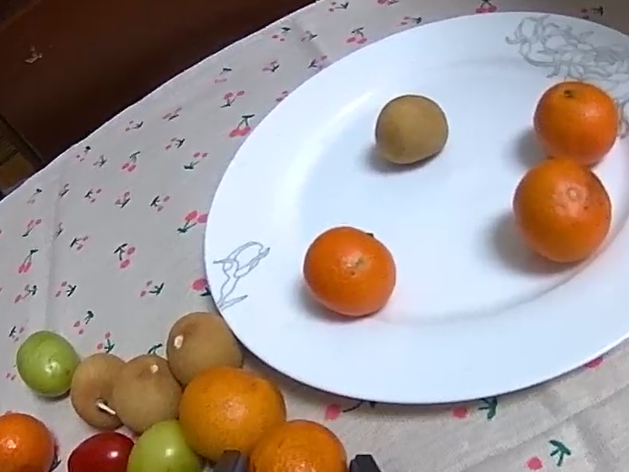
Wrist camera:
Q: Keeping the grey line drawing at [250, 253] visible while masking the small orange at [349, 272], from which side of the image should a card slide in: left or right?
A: right
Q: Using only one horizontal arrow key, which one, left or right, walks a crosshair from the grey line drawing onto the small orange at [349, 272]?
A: right
